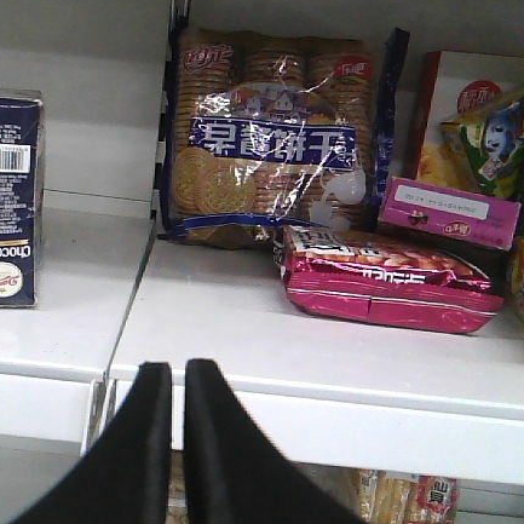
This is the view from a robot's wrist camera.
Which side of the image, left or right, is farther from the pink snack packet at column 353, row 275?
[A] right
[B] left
B
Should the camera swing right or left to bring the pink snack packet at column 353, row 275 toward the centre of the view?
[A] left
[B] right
B
